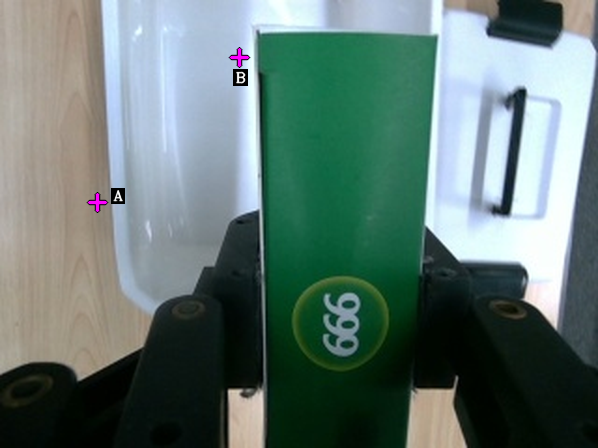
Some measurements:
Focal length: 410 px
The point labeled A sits 31.5 centimeters from the camera.
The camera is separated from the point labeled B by 32.2 centimeters.
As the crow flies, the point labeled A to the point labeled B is 16.1 centimeters.
